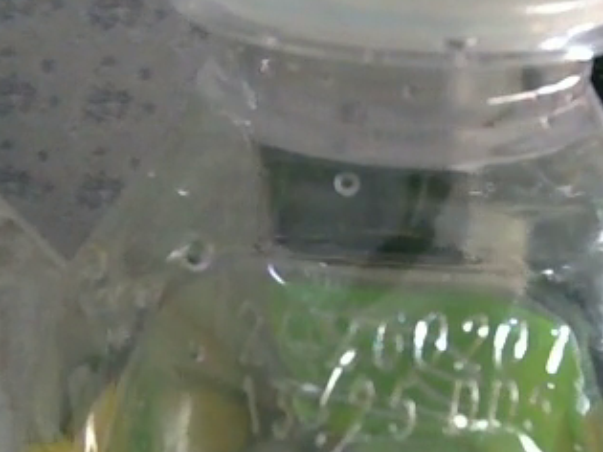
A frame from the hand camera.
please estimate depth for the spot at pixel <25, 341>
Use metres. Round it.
0.58 metres.

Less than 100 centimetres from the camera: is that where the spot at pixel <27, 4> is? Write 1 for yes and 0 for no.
1

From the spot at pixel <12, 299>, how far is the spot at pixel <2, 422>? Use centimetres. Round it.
10 centimetres.

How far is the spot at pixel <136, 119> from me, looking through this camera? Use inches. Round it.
27 inches.

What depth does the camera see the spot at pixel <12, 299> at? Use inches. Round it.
23 inches.

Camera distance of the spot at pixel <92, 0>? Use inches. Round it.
25 inches.

